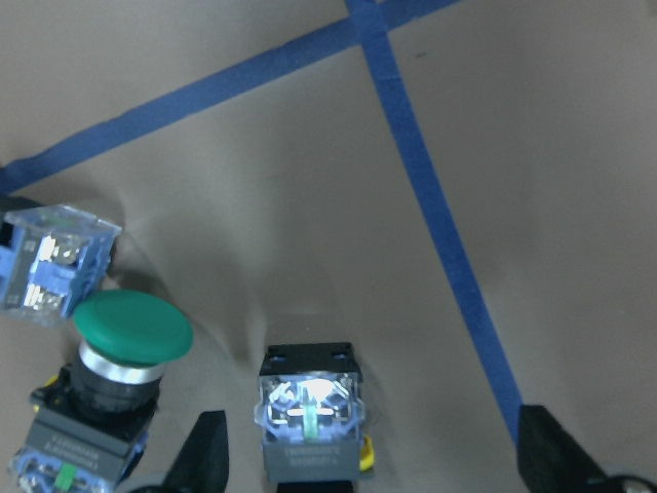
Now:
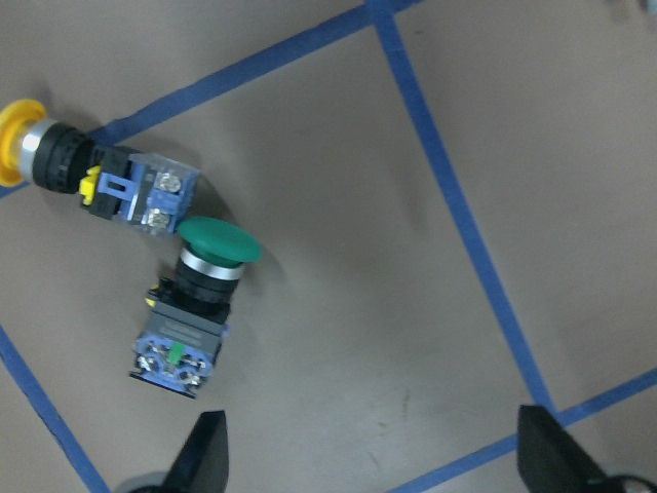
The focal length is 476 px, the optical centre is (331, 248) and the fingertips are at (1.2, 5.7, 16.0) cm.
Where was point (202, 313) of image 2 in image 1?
[104, 426]
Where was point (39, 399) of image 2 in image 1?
out of view
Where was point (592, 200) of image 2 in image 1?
out of view
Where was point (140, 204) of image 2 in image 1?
[17, 282]
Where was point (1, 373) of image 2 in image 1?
out of view
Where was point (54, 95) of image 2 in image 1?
out of view
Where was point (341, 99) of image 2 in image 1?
[314, 140]
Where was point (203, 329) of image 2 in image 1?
[103, 448]
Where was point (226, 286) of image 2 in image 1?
[135, 391]
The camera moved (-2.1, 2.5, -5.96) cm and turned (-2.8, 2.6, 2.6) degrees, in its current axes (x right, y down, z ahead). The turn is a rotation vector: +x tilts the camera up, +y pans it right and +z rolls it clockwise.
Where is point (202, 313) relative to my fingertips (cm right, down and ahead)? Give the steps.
In image 1: (104, 426)
Lens distortion: small
Corrected for the turn = (104, 426) rotated by (2.8, -2.6, -2.6) degrees = (89, 414)
Disparity in x = 89 - 202 = -113 px
Pixels from centre = 89 - 331 = -242 px
Depth = (focal length * move right - pixels from centre * move ahead) / disparity = (476 * (-2.1) - (-242) * (-5.96)) / (-113) = (-999.6 - 1442.32) / (-113) = -2441.92 / (-113) = 21.6 cm
Right of the camera = (x - centre x) * depth / focal length = (202 - 331) * 21.6 / 476 = -5.9 cm
Down from the camera = (y - centre y) * depth / focal length = (313 - 248) * 21.6 / 476 = 2.9 cm
Offset = (right, down, depth) - fingertips = (-5.9, 2.9, 21.6) - (1.2, 5.7, 16.0) = (-7.1, -2.8, 5.6) cm
Between the fingers? no
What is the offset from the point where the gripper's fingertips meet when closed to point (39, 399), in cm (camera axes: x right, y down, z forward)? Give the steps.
In image 1: out of view, so can't triangulate
Depth by eye ~ 24.8 cm
Right of the camera = (x - centre x) * depth / focal length = (39 - 331) * 24.8 / 476 = -15.2 cm
Down from the camera = (y - centre y) * depth / focal length = (399 - 248) * 24.8 / 476 = 7.9 cm
Offset = (right, down, depth) - fingertips = (-15.2, 7.9, 24.8) - (1.2, 5.7, 16.0) = (-16.4, 2.2, 8.8) cm
Between the fingers? no
